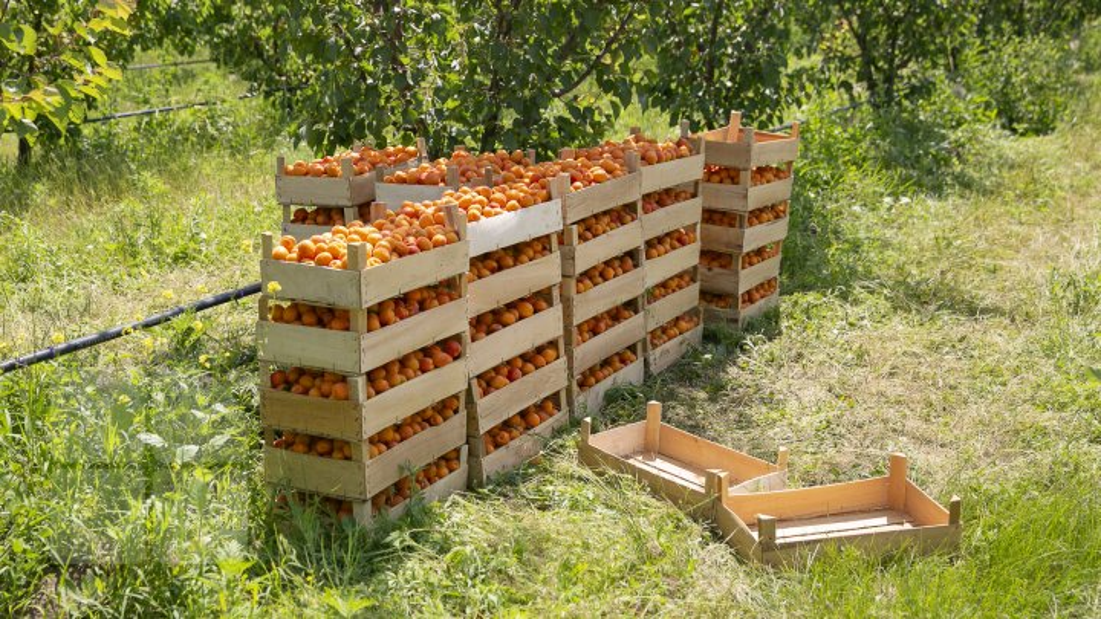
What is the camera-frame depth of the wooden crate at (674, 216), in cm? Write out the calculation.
Edge pixels: (641, 226), (701, 210)
Actual size across the line of sight ≈ 35.0 cm
Size in the image = √((701 - 641)² + (226 - 210)²) = 62 px
Focal length ≈ 1230 px
Depth = focal length × actual size / size in the image = 1230 × 35.0 / 62 = 694.4 cm
